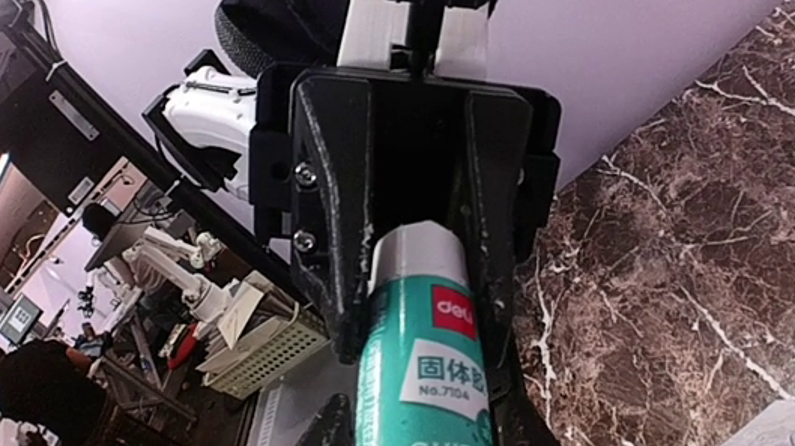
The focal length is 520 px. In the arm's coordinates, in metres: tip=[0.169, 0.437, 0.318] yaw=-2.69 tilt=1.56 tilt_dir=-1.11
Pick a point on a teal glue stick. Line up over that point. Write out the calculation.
Teal glue stick: pixel (424, 425)
Going straight down, the gripper lands at: (426, 413)
Offset right in the image ≈ 0.013 m
Offset up in the image ≈ -0.016 m
Image right, in the arm's axes = (cos(yaw), sin(yaw)) = (cos(-2.69), sin(-2.69)) = (-0.900, -0.436)
Image up, in the arm's axes = (-sin(yaw), cos(yaw)) = (0.436, -0.900)
Move = offset right × image right + offset up × image up = 0.013 × (-0.900, -0.436) + (-0.016) × (0.436, -0.900) = (-0.019, 0.009) m
New position = tip + move = (0.169, 0.437) + (-0.019, 0.009) = (0.150, 0.446) m
Length of the move = √((-0.019)² + 0.009²) = 0.021 m
Lined up already (within 0.02 m)? 0.021 ≥ 0.02, so no
